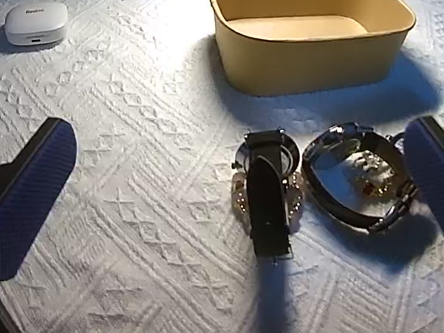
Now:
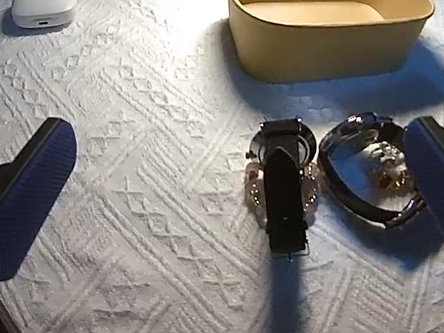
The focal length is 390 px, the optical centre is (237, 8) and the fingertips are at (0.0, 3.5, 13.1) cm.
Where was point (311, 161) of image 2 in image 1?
[295, 170]
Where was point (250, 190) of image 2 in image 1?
[236, 199]
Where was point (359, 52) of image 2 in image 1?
[342, 64]
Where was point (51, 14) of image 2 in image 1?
[43, 32]
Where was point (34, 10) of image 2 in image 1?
[26, 28]
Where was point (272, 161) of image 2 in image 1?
[254, 170]
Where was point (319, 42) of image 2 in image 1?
[302, 56]
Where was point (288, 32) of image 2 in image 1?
[272, 47]
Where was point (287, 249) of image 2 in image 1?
[272, 253]
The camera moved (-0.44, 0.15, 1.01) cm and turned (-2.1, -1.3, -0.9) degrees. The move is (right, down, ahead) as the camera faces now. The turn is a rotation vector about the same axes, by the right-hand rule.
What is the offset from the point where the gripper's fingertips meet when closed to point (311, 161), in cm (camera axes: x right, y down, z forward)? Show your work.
Same point in image 1: (295, 170)
Lens distortion: too large to triangulate
Estimated depth ~ 19.9 cm
Right of the camera ~ 4.0 cm
Down from the camera ~ 8.4 cm
Offset = (right, down, depth) - fingertips = (4.0, 8.4, 19.9) - (0.0, 3.5, 13.1) = (4.0, 4.9, 6.8) cm
Between the fingers? no
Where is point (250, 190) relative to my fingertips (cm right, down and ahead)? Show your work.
Same point in image 1: (236, 199)
Lens distortion: too large to triangulate
Estimated depth ~ 19.5 cm
Right of the camera ~ 0.7 cm
Down from the camera ~ 9.9 cm
Offset = (right, down, depth) - fingertips = (0.7, 9.9, 19.5) - (0.0, 3.5, 13.1) = (0.7, 6.4, 6.4) cm
Between the fingers? no
